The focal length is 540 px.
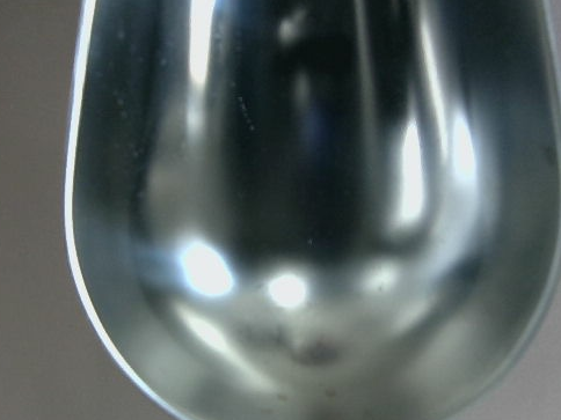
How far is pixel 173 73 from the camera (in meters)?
0.137

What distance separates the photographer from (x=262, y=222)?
0.140 meters

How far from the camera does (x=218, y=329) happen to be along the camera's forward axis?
0.127 meters

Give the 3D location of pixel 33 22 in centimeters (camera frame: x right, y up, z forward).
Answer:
(-11.7, 8.9, 25.0)

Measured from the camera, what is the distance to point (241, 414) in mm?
109

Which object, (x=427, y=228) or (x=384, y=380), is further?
(x=427, y=228)

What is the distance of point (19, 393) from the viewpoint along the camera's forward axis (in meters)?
0.304

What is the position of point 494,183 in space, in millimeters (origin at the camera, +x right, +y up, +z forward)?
(51, 6, 131)

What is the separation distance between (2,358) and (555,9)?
36.1cm

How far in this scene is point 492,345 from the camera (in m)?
0.121

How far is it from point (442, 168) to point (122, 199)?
0.081m

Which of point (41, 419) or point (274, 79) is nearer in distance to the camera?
point (274, 79)

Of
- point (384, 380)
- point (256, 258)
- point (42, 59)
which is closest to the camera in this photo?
point (384, 380)

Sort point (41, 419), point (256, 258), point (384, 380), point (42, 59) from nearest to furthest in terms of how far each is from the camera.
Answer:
point (384, 380), point (256, 258), point (42, 59), point (41, 419)

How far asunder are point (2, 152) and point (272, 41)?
18.1 centimetres

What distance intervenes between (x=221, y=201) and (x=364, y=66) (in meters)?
0.058

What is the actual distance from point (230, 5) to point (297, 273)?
0.072m

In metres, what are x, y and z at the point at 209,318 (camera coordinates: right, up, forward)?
(-0.017, -0.026, 0.128)

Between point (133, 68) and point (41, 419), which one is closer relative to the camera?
point (133, 68)

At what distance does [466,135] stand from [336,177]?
0.037 metres

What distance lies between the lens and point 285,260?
0.142 meters

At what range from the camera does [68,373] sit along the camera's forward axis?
306 mm

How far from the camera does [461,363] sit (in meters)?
0.119
